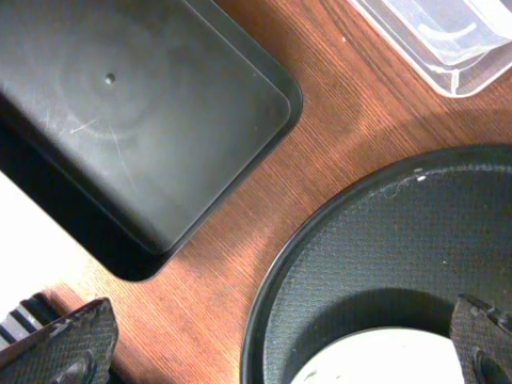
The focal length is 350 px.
Report the distance the black tray seen at (485, 222) lies ahead of the fingertips along the gripper's heading. Give it in metres. Tell me briefly.
Answer: 0.157 meters along the approach axis.
Tell me if the black tray seen at (485, 222) is further right than the fingers. Yes or no?
Answer: yes
